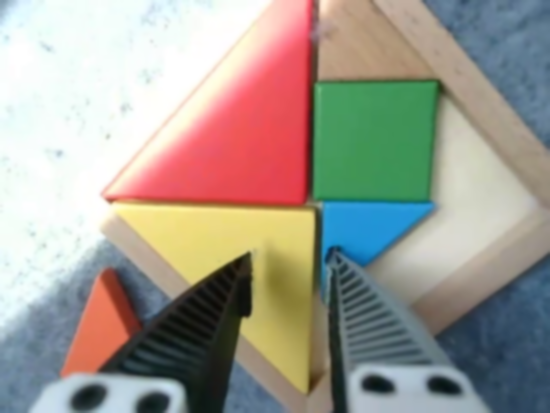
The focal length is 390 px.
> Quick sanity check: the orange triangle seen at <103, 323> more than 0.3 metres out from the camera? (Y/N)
N
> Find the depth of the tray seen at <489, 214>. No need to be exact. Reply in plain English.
Looking through the camera, the tray seen at <489, 214> is about 0.12 metres away.
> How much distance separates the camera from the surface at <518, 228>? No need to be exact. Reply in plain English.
The z-distance from the camera to the surface at <518, 228> is 0.12 metres.
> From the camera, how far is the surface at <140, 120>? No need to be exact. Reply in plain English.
Seen from the camera, the surface at <140, 120> lies at a depth of 0.12 metres.
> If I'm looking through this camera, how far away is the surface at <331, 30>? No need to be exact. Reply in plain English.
The distance from the camera to the surface at <331, 30> is 0.11 metres.
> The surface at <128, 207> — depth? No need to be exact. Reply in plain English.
The surface at <128, 207> is at a depth of 0.13 metres.
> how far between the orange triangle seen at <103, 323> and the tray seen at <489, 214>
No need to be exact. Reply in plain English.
Going straight from the orange triangle seen at <103, 323> to the tray seen at <489, 214> covers 0.14 metres.
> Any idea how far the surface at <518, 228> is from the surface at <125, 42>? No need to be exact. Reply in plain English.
The real-world distance between the surface at <518, 228> and the surface at <125, 42> is approximately 0.14 metres.
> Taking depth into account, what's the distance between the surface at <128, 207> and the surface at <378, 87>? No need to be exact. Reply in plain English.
The distance from the surface at <128, 207> to the surface at <378, 87> is 0.09 metres.
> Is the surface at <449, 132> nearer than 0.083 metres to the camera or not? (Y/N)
N
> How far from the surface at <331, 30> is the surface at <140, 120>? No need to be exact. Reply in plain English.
Measured in 3D, the distance from the surface at <140, 120> to the surface at <331, 30> is 0.07 metres.
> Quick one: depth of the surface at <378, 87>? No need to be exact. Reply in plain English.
The camera sees the surface at <378, 87> at a depth of 0.11 metres.
